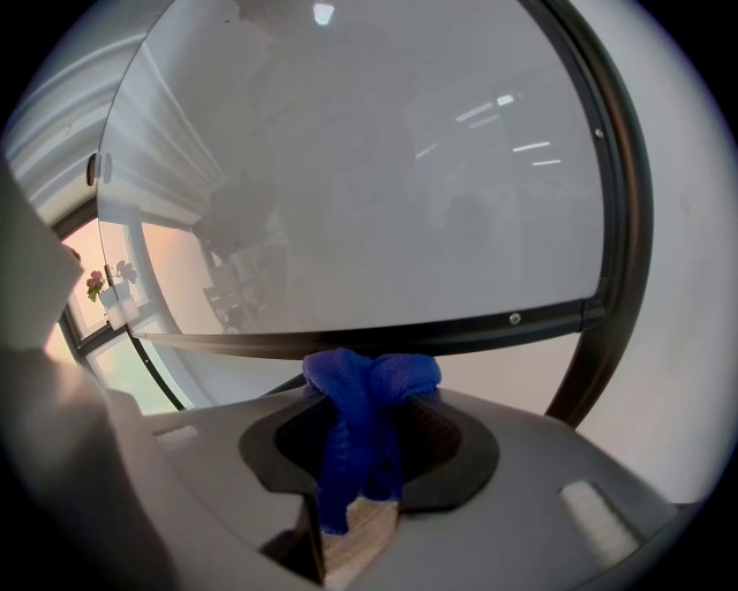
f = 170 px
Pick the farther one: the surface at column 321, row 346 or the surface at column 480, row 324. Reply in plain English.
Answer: Of the surface at column 321, row 346 and the surface at column 480, row 324, the one sitting further away is the surface at column 321, row 346.
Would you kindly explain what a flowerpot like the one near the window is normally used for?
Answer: It is normally used for holding soil and growing a plant.
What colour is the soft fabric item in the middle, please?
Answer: It is blue.
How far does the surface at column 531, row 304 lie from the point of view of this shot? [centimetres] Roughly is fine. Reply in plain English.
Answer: The depth of the surface at column 531, row 304 is 6 centimetres.
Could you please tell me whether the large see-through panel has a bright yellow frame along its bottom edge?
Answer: No, that frame is black.
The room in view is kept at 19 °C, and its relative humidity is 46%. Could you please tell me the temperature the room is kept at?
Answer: The room is kept at 19 °C.
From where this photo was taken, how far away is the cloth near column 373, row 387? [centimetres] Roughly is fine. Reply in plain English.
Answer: The cloth near column 373, row 387 sits 8 centimetres from the camera.
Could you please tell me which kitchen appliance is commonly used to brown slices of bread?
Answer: A toaster.
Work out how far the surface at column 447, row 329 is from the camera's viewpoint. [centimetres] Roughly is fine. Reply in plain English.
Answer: The surface at column 447, row 329 has a depth from the camera of 8 centimetres.
